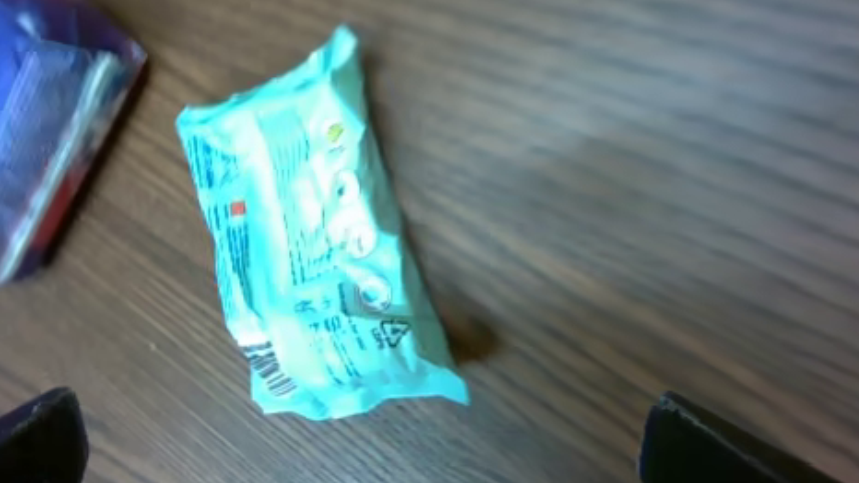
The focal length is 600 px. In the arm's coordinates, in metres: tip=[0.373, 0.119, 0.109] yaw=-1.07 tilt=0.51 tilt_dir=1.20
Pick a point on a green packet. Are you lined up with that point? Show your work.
Green packet: pixel (334, 327)
Where the gripper would land: (475, 293)
Offset right in the image ≈ -0.039 m
Offset up in the image ≈ -0.009 m
Image right, in the arm's axes = (cos(yaw), sin(yaw)) = (cos(-1.07), sin(-1.07)) = (0.480, -0.877)
Image up, in the arm's axes = (-sin(yaw), cos(yaw)) = (0.877, 0.480)
Move = offset right · image right + offset up · image up = -0.039 · (0.480, -0.877) + (-0.009) · (0.877, 0.480) = (-0.027, 0.030) m
Target = tip + move = (0.373, 0.119) + (-0.027, 0.030) = (0.346, 0.149) m
Distance to move = √((-0.027)² + 0.030²) = 0.040 m
Lined up (within 0.02 m)? 0.040 ≥ 0.02, so no
